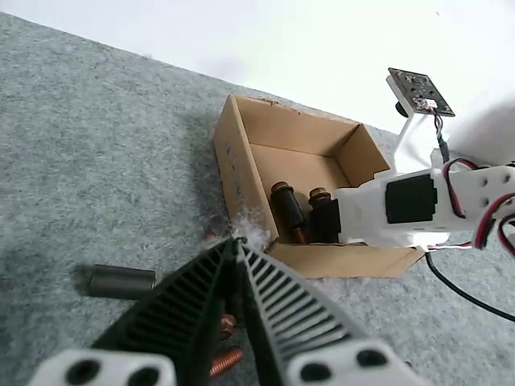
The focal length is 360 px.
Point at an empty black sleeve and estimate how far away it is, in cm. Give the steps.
Pixel: (121, 280)
Opposite edges: (120, 298), (123, 267)
Span in pixels = √((123 − 120)² + (298 − 267)²) = 31 px
True span ≈ 1.7 cm
Distance = focal length × true span / span in pixels = 360 × 1.7 / 31 = 19.7 cm
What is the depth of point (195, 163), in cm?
31.7
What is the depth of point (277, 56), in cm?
42.0
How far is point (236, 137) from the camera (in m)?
0.29
